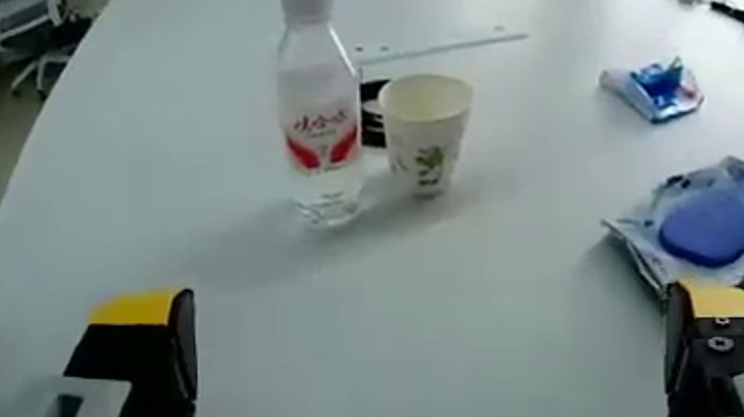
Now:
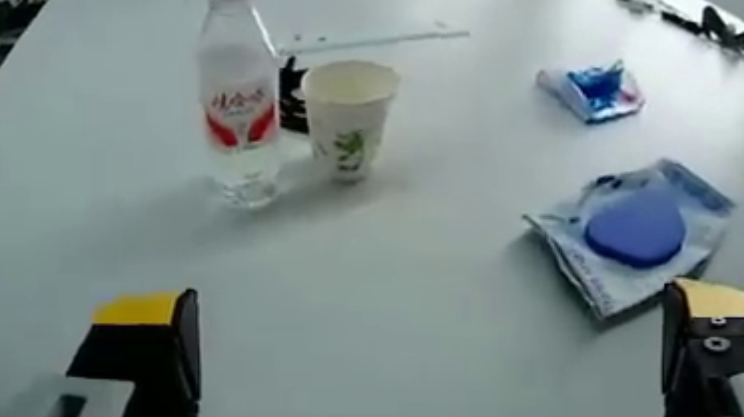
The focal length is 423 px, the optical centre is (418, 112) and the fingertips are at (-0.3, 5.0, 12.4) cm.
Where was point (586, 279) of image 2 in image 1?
[665, 282]
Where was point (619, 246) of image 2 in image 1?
[692, 247]
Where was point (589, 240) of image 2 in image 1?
[664, 242]
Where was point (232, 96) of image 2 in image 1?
[314, 118]
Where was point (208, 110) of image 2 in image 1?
[289, 133]
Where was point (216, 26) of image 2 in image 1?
[294, 48]
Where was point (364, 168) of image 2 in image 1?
[442, 182]
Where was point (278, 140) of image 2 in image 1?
[360, 159]
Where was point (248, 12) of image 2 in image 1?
[326, 33]
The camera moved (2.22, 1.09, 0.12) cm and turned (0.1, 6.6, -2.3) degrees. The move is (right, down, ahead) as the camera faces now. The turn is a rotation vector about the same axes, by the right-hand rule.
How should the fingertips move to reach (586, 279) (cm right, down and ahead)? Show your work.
Match in image 1: (665, 282)
Lens distortion: too large to triangulate
Depth by eye ≈ 26.0 cm
Right of the camera ≈ 11.6 cm
Down from the camera ≈ 11.5 cm
Offset = (right, down, depth) - fingertips = (11.6, 11.5, 26.0) - (-0.3, 5.0, 12.4) = (11.9, 6.5, 13.6) cm
Between the fingers? no
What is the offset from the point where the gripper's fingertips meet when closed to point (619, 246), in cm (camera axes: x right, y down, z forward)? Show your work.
Match in image 1: (692, 247)
Lens distortion: too large to triangulate
Depth by eye ≈ 29.4 cm
Right of the camera ≈ 15.8 cm
Down from the camera ≈ 10.5 cm
Offset = (right, down, depth) - fingertips = (15.8, 10.5, 29.4) - (-0.3, 5.0, 12.4) = (16.1, 5.5, 17.0) cm
Between the fingers? no
